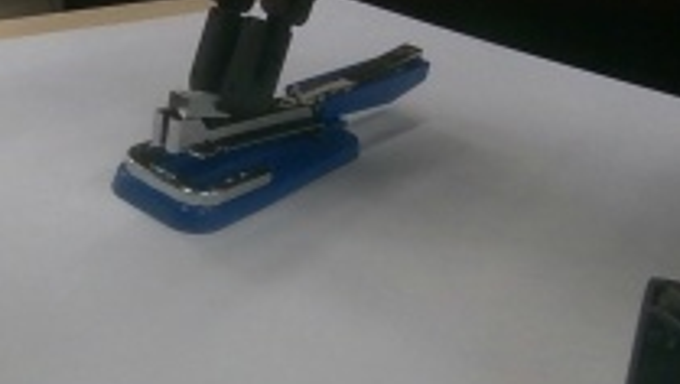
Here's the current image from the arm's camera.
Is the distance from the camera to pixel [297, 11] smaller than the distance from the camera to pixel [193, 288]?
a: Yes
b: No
b
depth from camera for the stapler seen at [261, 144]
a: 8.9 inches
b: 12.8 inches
b
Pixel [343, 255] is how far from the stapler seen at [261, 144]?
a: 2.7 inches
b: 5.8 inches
a
